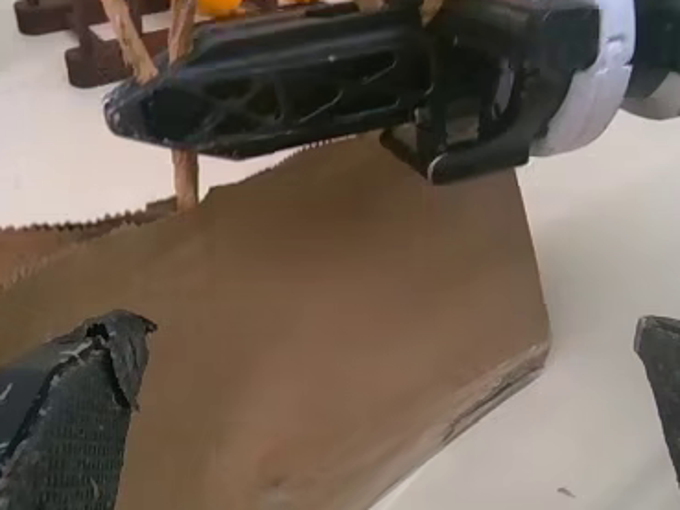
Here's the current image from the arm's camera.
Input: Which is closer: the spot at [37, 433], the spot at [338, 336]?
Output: The spot at [37, 433]
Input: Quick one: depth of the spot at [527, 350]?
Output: 0.284 metres
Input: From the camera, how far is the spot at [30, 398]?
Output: 0.072 metres
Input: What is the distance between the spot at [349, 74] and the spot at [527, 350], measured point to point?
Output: 0.157 metres
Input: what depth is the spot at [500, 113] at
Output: 0.182 metres
